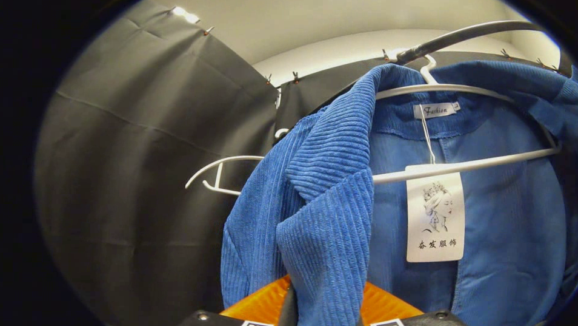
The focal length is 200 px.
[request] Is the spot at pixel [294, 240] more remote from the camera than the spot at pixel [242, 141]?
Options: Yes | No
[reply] No
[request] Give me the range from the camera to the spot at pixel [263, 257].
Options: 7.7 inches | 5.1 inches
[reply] 5.1 inches
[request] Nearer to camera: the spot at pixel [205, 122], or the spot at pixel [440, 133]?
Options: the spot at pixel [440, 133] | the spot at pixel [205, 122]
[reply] the spot at pixel [440, 133]
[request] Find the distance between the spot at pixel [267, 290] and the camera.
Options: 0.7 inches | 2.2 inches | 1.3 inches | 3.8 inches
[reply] 3.8 inches
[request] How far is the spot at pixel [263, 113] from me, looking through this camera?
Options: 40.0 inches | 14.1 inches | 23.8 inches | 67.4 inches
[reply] 40.0 inches
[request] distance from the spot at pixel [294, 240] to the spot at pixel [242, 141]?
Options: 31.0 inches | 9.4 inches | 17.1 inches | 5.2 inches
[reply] 31.0 inches
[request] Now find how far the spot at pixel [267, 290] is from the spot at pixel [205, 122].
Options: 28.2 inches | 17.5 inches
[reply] 28.2 inches
